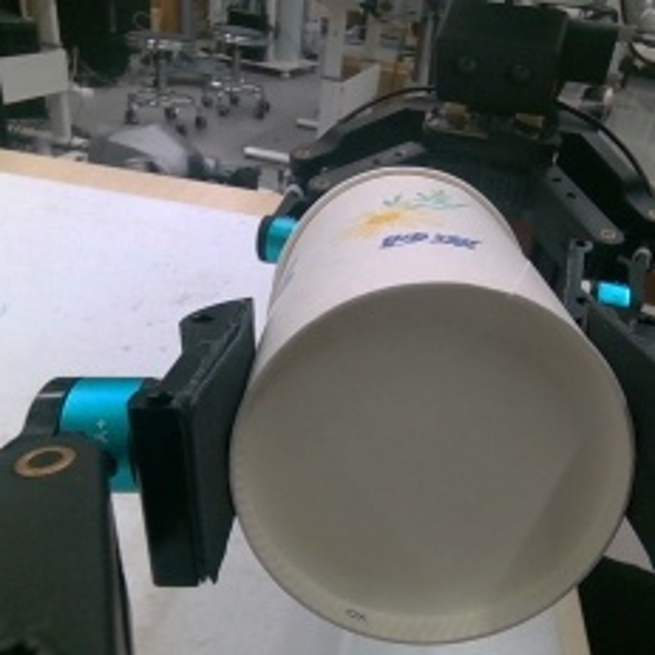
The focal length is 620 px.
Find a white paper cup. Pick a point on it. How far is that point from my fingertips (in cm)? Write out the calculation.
Where the fingertips would meet: at (415, 380), depth ≈ 11.4 cm
White paper cup: at (432, 463), depth ≈ 8.3 cm
Ahead = object depth - fingertip depth = 8.3 - 11.4 = -3.1 cm
Right of the fingertips ≈ 0.0 cm
Down from the fingertips ≈ 0.9 cm
Total distance = sqrt(ahead^2 + right^2 + down^2) = sqrt((-3.1)^2 + 0.0^2 + 0.9^2) = 3.2 cm
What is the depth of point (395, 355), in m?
0.079
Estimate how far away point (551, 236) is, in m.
0.206
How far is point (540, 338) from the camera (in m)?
0.078
